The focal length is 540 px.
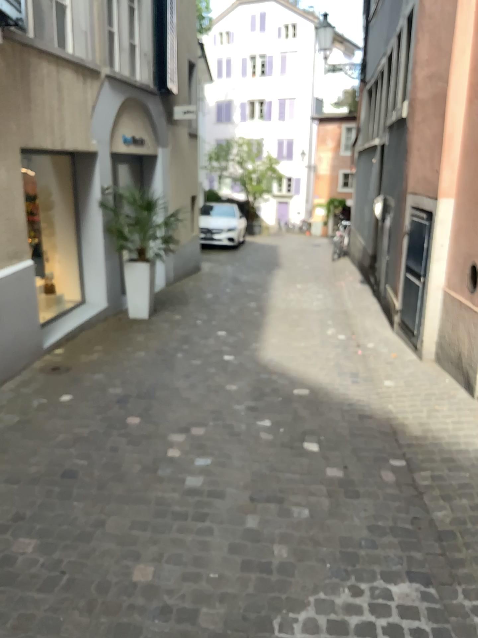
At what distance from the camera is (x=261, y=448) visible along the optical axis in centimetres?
326

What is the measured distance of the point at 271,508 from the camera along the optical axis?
8.70 feet

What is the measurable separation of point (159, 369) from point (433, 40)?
12.1 ft

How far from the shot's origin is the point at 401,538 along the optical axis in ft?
8.06

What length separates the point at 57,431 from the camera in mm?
3367

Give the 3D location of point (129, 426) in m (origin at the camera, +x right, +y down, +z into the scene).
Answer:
(-0.71, 0.74, 3.48)

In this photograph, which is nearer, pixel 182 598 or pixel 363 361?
pixel 182 598

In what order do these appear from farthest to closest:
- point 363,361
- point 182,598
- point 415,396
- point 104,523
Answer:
point 363,361, point 415,396, point 104,523, point 182,598

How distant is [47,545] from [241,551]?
840mm

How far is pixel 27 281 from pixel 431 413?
132 inches

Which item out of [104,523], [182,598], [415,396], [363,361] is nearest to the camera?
[182,598]

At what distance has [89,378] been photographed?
4301mm

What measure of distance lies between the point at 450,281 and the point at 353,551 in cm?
276

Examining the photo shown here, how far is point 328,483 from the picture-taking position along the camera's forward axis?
290cm

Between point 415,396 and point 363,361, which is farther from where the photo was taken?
point 363,361

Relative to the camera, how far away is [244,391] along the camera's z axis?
4164 millimetres

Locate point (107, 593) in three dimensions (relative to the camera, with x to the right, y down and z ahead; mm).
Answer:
(-506, 1085, 2068)

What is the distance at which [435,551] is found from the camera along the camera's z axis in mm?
2381

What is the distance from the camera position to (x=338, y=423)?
365 cm

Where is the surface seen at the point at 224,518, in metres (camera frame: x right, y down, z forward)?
(-0.07, 0.98, 2.56)

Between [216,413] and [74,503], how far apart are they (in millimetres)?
1314

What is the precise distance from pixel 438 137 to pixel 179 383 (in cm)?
294

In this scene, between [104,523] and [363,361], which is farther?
[363,361]
